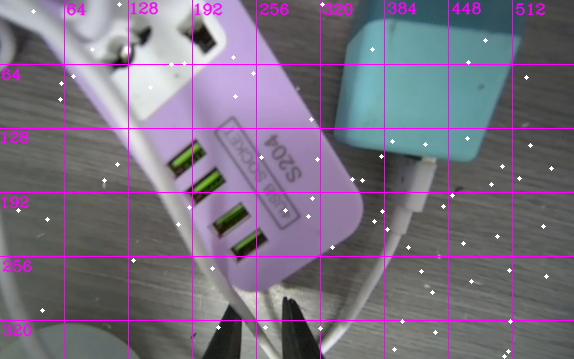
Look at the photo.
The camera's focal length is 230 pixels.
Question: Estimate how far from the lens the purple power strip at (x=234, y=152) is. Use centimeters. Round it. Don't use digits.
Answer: Six centimetres.

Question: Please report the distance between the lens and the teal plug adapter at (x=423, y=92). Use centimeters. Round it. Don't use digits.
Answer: Seven centimetres.

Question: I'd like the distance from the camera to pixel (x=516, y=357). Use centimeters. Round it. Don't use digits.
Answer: Twelve centimetres.

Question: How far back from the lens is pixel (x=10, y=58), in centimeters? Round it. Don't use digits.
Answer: Eight centimetres.

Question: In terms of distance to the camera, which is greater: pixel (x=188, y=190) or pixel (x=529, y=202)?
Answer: Pixel (x=529, y=202).

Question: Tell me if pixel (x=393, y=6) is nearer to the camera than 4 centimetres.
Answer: No.

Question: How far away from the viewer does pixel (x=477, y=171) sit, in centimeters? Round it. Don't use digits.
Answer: Ten centimetres.

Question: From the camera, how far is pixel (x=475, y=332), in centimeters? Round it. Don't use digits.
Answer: Eleven centimetres.

